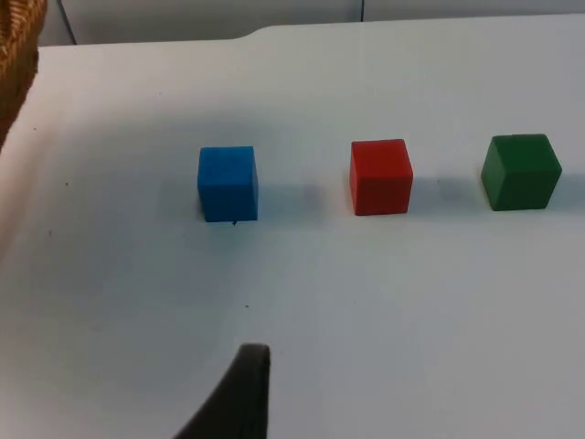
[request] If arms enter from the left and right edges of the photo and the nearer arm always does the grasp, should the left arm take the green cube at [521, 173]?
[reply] No
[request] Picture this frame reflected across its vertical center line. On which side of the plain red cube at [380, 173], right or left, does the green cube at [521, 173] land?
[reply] Left
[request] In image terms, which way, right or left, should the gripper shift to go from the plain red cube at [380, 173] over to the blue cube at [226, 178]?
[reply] Left
